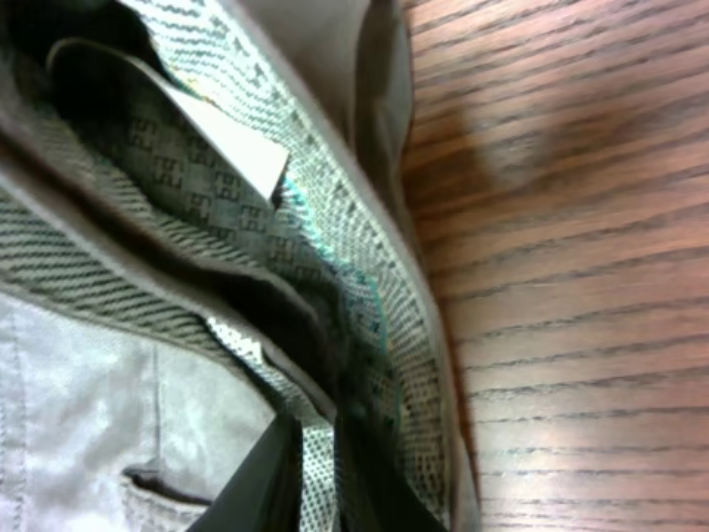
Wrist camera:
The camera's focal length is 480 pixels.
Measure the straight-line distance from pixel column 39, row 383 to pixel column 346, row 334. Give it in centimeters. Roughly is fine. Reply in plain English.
The Euclidean distance from pixel column 39, row 383 to pixel column 346, row 334 measures 10 centimeters.
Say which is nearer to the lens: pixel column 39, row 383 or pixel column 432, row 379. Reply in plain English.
Comparing pixel column 39, row 383 with pixel column 432, row 379, the nearer to the camera is pixel column 432, row 379.
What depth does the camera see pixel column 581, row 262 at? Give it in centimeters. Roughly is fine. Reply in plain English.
The estimated depth of pixel column 581, row 262 from the camera is 12 centimeters.
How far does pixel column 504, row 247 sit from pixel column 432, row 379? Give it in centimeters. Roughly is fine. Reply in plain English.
The distance separating pixel column 432, row 379 and pixel column 504, row 247 is roughly 4 centimeters.
